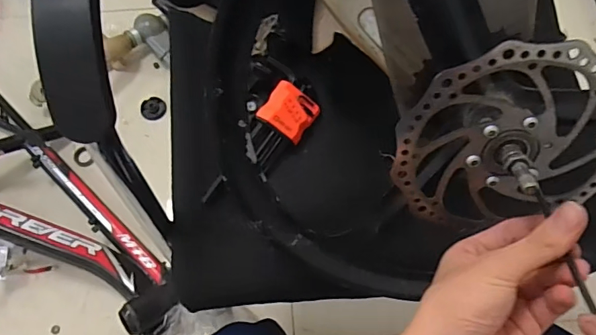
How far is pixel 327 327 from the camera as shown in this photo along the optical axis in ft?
2.881

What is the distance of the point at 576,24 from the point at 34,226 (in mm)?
1268

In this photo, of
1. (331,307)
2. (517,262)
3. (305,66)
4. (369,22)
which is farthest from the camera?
(331,307)

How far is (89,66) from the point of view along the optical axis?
1.091ft

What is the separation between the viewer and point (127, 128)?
102.2 centimetres

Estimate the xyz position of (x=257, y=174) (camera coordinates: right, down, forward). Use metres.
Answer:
(-0.034, 0.006, 0.393)

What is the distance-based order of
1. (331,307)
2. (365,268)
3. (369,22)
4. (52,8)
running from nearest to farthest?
1. (52,8)
2. (369,22)
3. (365,268)
4. (331,307)

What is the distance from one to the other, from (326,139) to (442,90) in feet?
0.796

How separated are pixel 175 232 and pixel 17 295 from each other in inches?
23.19

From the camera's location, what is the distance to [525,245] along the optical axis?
0.880 ft

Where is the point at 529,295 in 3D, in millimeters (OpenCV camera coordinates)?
(149, 83, 300)

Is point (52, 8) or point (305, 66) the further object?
point (305, 66)

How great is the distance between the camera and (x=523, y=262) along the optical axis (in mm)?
267

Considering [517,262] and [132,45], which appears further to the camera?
[132,45]

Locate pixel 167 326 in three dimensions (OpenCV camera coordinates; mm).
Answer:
(-226, 276, 811)

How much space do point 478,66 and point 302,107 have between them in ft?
0.832

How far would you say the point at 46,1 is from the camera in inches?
12.99

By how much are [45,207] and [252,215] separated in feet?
2.462

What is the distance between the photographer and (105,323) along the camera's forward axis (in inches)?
34.02

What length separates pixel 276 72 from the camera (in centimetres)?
51.5

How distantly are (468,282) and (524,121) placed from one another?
108 mm

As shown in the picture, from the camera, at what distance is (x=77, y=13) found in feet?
1.083
